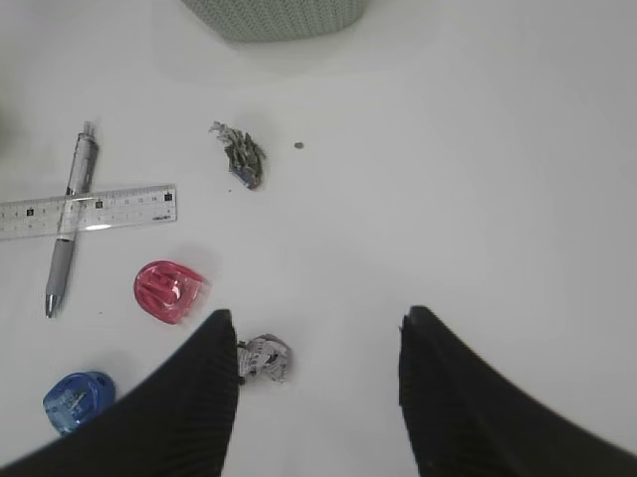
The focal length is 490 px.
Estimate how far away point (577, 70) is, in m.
0.334
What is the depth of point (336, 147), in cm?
34.9
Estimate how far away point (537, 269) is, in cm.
30.6
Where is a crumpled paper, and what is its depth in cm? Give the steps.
Position in the image: (265, 356)
Edges: (263, 335), (266, 377)
Span in the image = √((266 - 263)² + (377 - 335)²) = 42 px
Physical span ≈ 2.6 cm
Depth = focal length × physical span / span in the image = 490 × 2.6 / 42 = 30.3 cm
